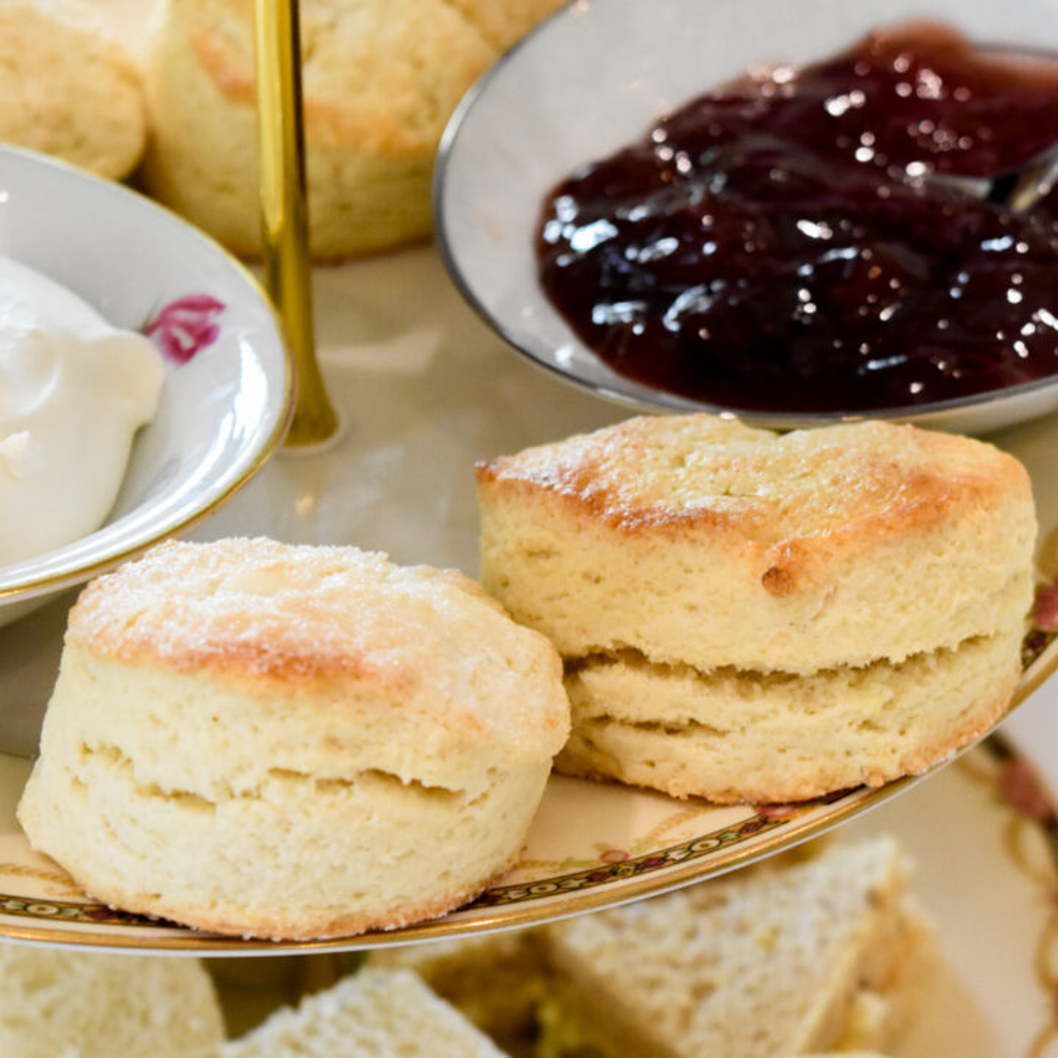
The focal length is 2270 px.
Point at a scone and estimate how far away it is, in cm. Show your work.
Pixel: (764, 597)
Edge pixels: (482, 579), (1024, 610)
Apparent span = sqrt((1024 - 482)**2 + (610 - 579)**2) = 543 px
True span ~ 6.2 cm
Depth = focal length * true span / apparent span = 2270 * 6.2 / 543 = 25.9 cm
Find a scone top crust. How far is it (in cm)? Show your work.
Pixel: (760, 481)
Edge pixels: (478, 476), (1029, 485)
Apparent span = sqrt((1029 - 478)**2 + (485 - 476)**2) = 551 px
True span ~ 6.3 cm
Depth = focal length * true span / apparent span = 2270 * 6.3 / 551 = 26.0 cm
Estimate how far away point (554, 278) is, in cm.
34.4
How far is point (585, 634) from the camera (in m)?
0.261
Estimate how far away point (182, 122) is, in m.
0.352
